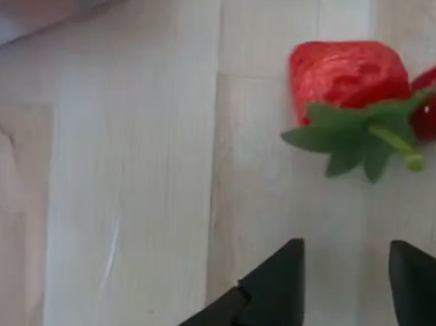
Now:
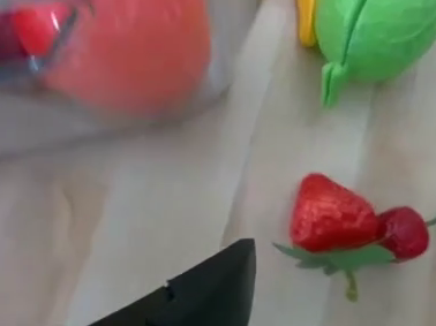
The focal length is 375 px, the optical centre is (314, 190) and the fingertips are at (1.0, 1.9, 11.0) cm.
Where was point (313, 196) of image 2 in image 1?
[313, 64]
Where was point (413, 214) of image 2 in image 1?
out of view
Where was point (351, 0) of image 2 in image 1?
out of view
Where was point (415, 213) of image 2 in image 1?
out of view
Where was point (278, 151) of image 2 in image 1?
[256, 23]
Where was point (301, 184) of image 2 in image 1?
[295, 56]
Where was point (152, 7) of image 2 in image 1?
out of view
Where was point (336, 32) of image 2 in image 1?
out of view
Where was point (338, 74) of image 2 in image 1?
out of view
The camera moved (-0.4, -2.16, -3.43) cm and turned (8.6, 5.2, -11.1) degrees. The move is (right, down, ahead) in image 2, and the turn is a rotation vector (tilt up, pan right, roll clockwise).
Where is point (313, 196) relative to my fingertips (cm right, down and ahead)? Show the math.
In image 1: (313, 64)
Lens distortion: small
Without the rotation = (313, 64) rotated by (-8.6, -5.2, 11.1) degrees = (298, 122)
Parallax in y = 122 - 196 = -74 px
Pixels from centre = 122 - 190 = -68 px
Depth = (focal length * move down - pixels from centre * move ahead) / parallax = (375 * (-2.16) - (-68) * (-3.43)) / (-74) = (-810 - 233.24) / (-74) = -1043.24 / (-74) = 14.1 cm
Right of the camera = (x - centre x) * depth / focal length = (313 - 314) * 14.1 / 375 = 0.0 cm
Down from the camera = (y - centre y) * depth / focal length = (196 - 190) * 14.1 / 375 = 0.2 cm
Offset = (right, down, depth) - fingertips = (0.0, 0.2, 14.1) - (1.0, 1.9, 11.0) = (-1.0, -1.7, 3.1) cm
Between the fingers? no
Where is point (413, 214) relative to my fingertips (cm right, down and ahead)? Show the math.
In image 1: out of view, so can't triangulate
Depth by eye ~ 14.5 cm
Right of the camera = (x - centre x) * depth / focal length = (413 - 314) * 14.5 / 375 = 3.8 cm
Down from the camera = (y - centre y) * depth / focal length = (214 - 190) * 14.5 / 375 = 0.9 cm
Offset = (right, down, depth) - fingertips = (3.8, 0.9, 14.5) - (1.0, 1.9, 11.0) = (2.8, -1.0, 3.5) cm
Between the fingers? no
